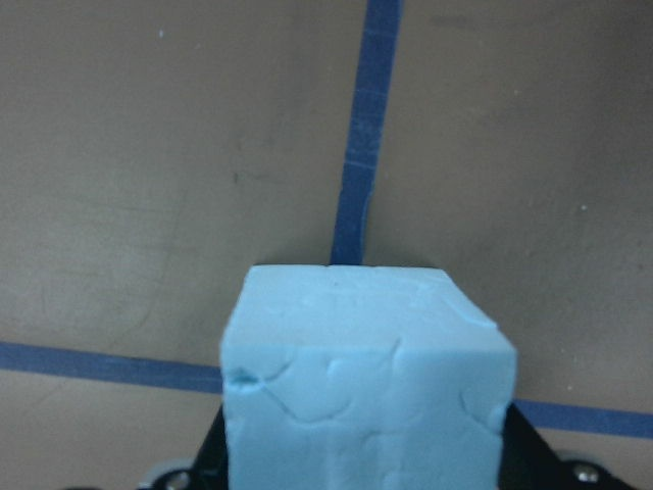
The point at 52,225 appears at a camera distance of six inches.
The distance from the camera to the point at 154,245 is six inches.
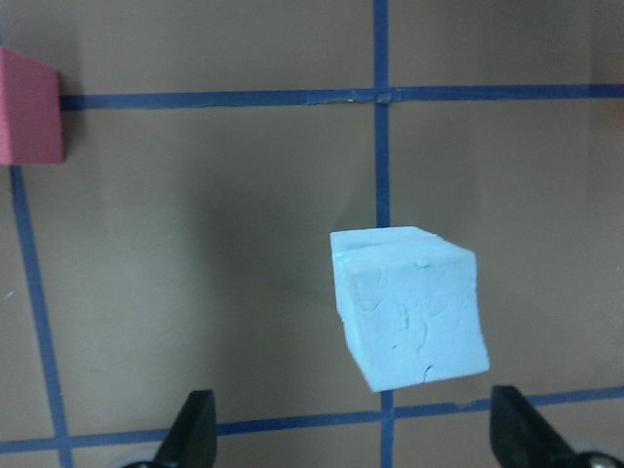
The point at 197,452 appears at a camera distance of five inches.
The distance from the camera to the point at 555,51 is twelve inches.
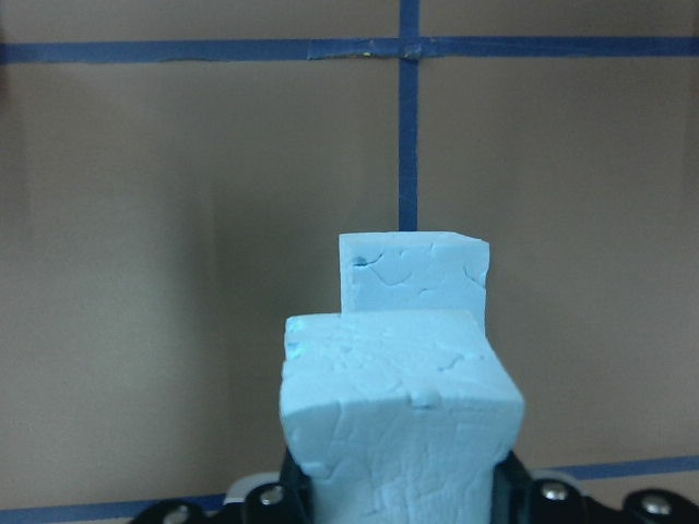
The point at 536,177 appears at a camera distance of eleven inches.
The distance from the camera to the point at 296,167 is ten inches.
